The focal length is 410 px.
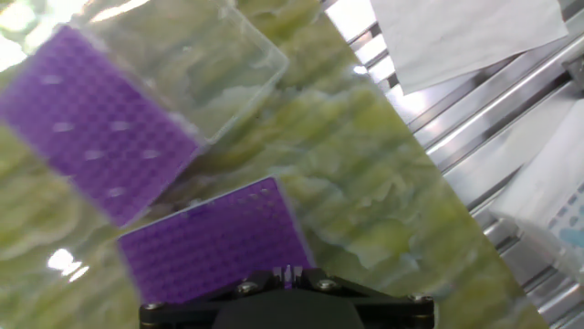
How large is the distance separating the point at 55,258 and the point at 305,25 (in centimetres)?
26.9

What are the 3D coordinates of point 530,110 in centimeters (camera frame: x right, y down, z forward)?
(18.9, -4.0, 33.1)

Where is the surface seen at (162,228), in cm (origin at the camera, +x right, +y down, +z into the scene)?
(-9.0, 4.6, 28.3)

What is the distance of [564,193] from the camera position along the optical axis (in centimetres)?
27.5

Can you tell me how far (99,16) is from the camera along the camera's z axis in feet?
1.050

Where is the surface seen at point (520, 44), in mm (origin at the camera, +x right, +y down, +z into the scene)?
(179, -92, 327)

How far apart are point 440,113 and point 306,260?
6.25 inches

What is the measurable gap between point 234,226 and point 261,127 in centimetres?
8.4

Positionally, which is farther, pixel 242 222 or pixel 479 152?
pixel 479 152

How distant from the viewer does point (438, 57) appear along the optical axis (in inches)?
12.88

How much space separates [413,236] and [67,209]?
0.901 ft

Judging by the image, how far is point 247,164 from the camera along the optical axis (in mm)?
327

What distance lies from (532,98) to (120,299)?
364 mm

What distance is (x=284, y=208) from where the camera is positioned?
11.21 inches

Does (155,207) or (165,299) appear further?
(155,207)

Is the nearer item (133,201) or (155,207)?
(133,201)

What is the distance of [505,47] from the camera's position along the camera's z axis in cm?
32.7

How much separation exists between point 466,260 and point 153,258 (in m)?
0.240

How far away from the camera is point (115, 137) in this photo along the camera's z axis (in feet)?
0.913

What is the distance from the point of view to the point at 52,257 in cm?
32.6

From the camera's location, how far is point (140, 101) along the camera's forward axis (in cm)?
27.8
